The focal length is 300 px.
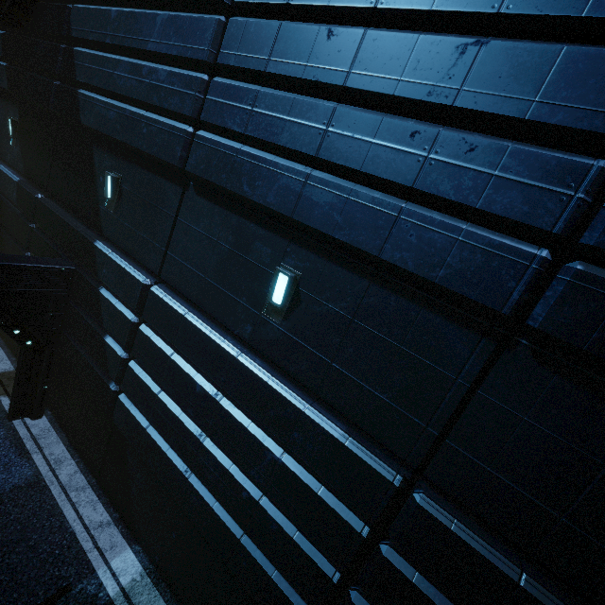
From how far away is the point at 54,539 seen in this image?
263 inches

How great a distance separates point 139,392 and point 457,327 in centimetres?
643

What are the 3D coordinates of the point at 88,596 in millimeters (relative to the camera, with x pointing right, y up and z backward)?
(-4297, -5909, -6070)

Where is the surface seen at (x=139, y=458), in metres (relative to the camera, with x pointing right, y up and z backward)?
(-3.81, -3.65, -7.07)

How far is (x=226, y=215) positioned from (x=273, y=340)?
2.46 metres

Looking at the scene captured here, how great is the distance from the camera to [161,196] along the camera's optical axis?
21.1ft

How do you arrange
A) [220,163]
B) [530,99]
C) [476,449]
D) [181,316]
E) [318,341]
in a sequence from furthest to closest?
[181,316]
[220,163]
[318,341]
[476,449]
[530,99]

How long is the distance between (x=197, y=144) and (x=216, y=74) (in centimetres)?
134

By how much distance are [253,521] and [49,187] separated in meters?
10.6

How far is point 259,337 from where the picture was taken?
5.20m

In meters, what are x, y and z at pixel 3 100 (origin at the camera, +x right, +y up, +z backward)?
(-10.56, 7.13, -10.68)

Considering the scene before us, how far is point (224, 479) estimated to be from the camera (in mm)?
5406

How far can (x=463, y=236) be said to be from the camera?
11.3 ft

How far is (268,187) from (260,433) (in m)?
4.01

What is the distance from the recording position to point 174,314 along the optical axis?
599 cm

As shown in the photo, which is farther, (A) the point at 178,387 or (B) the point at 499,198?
(A) the point at 178,387

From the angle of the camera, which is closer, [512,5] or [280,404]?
[512,5]

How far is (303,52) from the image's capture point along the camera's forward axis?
440 cm

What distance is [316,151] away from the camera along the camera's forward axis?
4340mm

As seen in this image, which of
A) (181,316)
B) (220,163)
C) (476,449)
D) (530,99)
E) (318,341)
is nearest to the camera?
(530,99)

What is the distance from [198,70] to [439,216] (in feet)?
17.9

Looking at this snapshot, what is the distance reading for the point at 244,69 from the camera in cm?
499

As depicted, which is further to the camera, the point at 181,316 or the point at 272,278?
the point at 181,316
